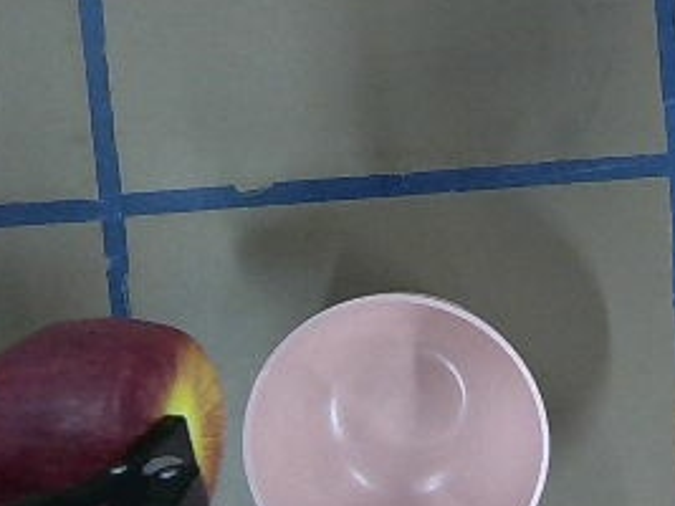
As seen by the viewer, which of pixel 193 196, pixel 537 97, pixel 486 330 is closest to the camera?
pixel 486 330

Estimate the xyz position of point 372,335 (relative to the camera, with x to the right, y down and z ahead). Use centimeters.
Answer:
(1.6, 3.5, 51.3)

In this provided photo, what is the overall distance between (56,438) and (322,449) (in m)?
0.161

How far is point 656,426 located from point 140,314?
22.8 centimetres

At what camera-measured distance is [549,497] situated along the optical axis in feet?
1.691

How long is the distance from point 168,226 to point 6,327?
0.277 ft

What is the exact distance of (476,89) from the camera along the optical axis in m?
0.488

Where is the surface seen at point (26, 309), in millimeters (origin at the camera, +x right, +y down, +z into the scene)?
(-133, 23, 538)

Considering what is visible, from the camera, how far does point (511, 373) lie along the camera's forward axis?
47.2cm

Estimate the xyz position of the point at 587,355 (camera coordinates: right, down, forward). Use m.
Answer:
(0.107, 0.044, 0.501)

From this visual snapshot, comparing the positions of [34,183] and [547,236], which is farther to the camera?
[34,183]

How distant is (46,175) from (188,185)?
0.061m

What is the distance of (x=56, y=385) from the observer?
0.393m

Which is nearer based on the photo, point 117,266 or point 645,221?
point 645,221

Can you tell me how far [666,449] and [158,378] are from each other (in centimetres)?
22.6

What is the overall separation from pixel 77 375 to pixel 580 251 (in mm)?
212

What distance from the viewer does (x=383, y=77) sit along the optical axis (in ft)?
1.620

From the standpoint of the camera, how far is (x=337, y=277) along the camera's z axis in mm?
514

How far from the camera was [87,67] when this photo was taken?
0.515 m

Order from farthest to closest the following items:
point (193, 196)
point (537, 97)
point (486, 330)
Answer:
point (193, 196) > point (537, 97) > point (486, 330)

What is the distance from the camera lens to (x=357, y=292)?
1.685 ft

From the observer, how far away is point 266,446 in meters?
0.496
